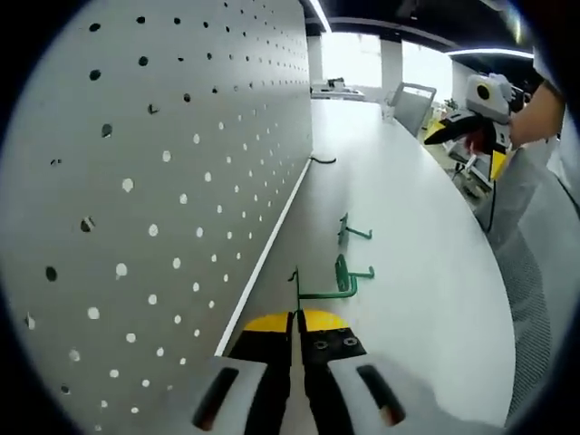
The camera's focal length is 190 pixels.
Query: Estimate depth: the white pegboard mounting plate seen at (181, 136). (Unit: centimetres) Reply in plain English.
Result: In this image, the depth of the white pegboard mounting plate seen at (181, 136) is roughly 8.2 centimeters.
Query: The spot at pixel (272, 135) and the small dark hook seen at (322, 160): which of them is farther from the lens? Reply in plain English.
Result: Of the pair the spot at pixel (272, 135) and the small dark hook seen at (322, 160), the one farther out is the small dark hook seen at (322, 160).
Query: Camera-to-spot at pixel (334, 62) range? (Unit: centimetres) Reply in plain English.
Result: The range from the camera to the spot at pixel (334, 62) is 364.9 centimeters.
Query: Estimate depth: the spot at pixel (312, 61). (Unit: centimetres) Reply in plain English.
Result: The image puts the spot at pixel (312, 61) at a depth of 377.6 centimeters.
Query: Work out whether the spot at pixel (444, 188) or the spot at pixel (283, 169) is the more distant one. Reply in plain English.
Result: In this photo, of the spot at pixel (444, 188) and the spot at pixel (283, 169), the more distant one is the spot at pixel (444, 188).
Query: Is the spot at pixel (318, 165) nearer than 17 centimeters to the camera or not? Return a boolean.
Result: false
